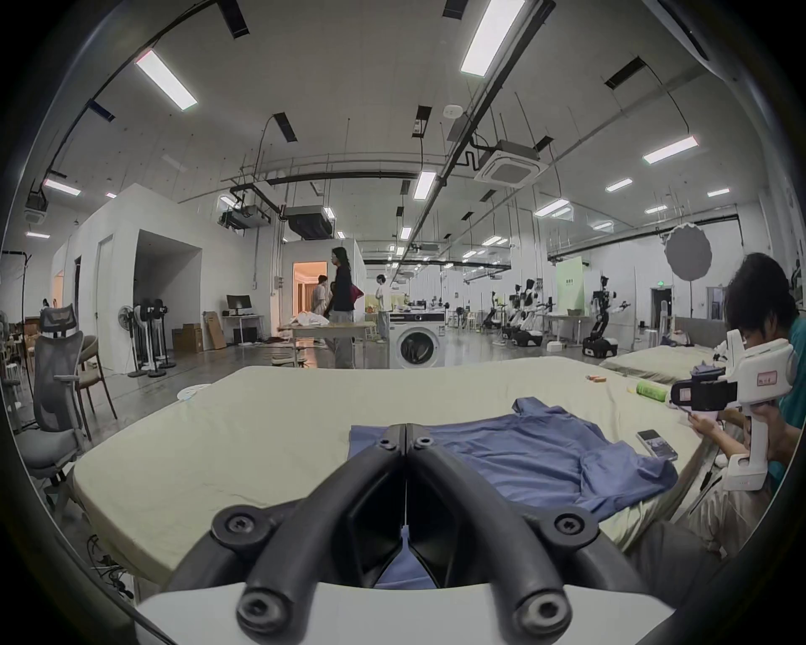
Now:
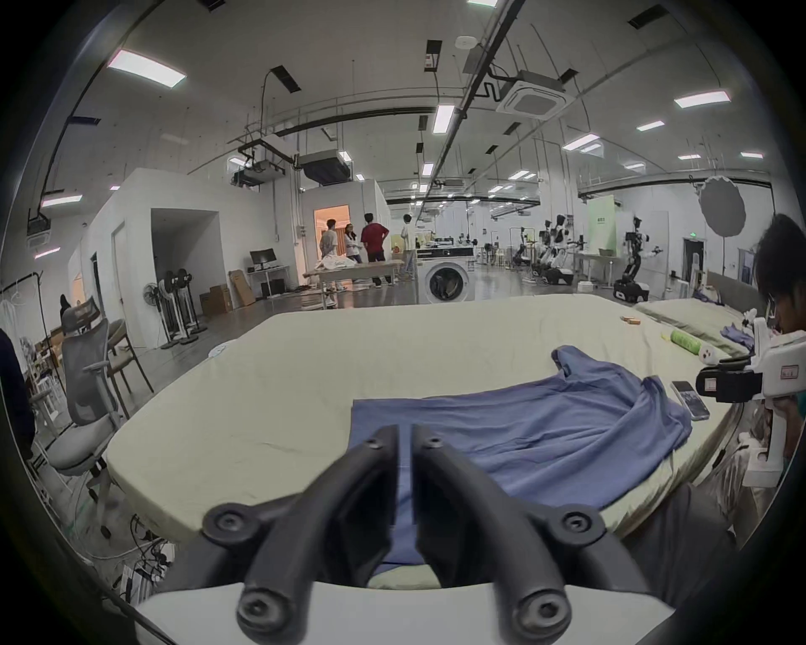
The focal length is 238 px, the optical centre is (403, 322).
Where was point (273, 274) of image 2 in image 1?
[247, 321]
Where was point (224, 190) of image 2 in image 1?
[210, 228]
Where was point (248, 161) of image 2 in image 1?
[238, 203]
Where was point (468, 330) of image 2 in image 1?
[437, 396]
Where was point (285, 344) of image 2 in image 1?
[257, 398]
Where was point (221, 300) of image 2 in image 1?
[193, 339]
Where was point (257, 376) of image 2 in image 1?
[228, 428]
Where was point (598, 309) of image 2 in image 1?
[566, 369]
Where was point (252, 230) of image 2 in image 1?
[231, 273]
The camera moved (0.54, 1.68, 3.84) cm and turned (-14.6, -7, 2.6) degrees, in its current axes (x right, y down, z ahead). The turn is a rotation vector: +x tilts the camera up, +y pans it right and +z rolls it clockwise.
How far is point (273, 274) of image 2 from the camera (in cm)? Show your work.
In image 1: (247, 321)
Lens distortion: too large to triangulate
Depth by eye ≈ 601.2 cm
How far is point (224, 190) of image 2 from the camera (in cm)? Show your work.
In image 1: (210, 228)
Lens distortion: too large to triangulate
Depth by eye ≈ 405.8 cm
